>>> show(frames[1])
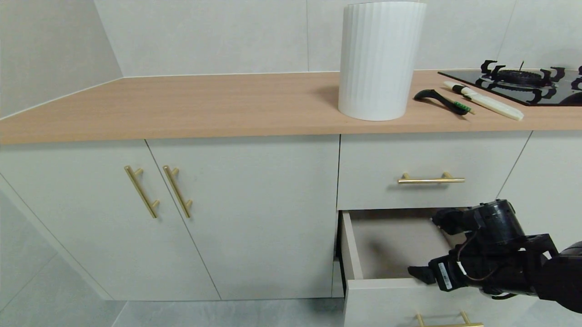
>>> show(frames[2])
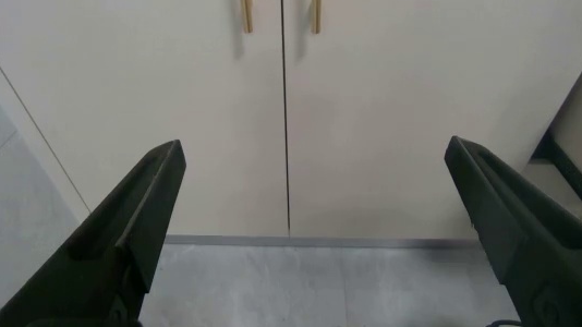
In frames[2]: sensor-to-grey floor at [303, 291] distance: 76.8 cm
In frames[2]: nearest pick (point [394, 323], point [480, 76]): Point [480, 76]
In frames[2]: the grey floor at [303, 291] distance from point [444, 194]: 35.7 cm
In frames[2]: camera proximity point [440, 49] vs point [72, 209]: Point [440, 49]
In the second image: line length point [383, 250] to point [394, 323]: 16.6 cm
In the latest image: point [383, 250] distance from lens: 83.1 cm
